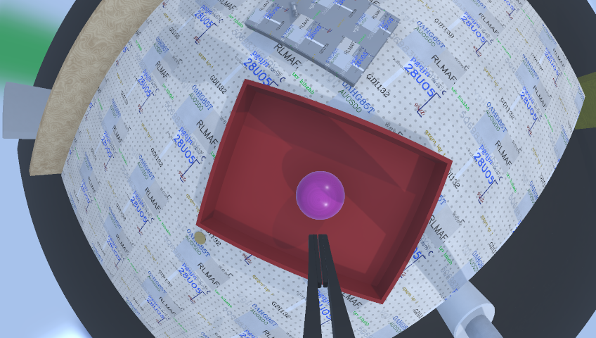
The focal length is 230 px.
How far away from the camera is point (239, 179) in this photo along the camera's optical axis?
1.001 feet

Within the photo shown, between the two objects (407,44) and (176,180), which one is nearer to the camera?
(407,44)

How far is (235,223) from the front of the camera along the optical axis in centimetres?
30.9

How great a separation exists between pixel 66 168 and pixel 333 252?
2.336ft

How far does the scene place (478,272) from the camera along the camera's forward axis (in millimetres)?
1016

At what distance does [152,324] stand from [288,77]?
596 millimetres

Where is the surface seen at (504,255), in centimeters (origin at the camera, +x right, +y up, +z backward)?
(137.9, -57.3, -97.8)

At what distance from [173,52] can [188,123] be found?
5.60 inches

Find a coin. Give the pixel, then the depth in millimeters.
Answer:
[199, 238], 322 millimeters

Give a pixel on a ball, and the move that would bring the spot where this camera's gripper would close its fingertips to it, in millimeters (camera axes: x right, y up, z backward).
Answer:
(320, 195), offset (12, 10, -112)

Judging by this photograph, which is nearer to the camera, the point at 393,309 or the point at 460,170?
the point at 460,170

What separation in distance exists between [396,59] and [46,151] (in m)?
0.801

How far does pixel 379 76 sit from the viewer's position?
27.2 cm

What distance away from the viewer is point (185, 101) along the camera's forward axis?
0.317m

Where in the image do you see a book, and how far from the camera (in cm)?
(327, 32), 26.4 cm

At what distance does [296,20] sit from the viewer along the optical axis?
0.270m

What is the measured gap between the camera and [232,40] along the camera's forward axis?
0.987 ft

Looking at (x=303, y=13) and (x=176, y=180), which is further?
(x=176, y=180)

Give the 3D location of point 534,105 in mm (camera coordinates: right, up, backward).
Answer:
(412, 111, -227)

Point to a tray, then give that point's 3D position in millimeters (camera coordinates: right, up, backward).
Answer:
(339,146), at (53, 29, -282)

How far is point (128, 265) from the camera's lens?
36.1cm

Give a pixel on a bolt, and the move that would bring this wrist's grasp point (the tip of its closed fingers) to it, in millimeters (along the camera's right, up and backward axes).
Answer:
(294, 7), offset (-16, 264, -140)
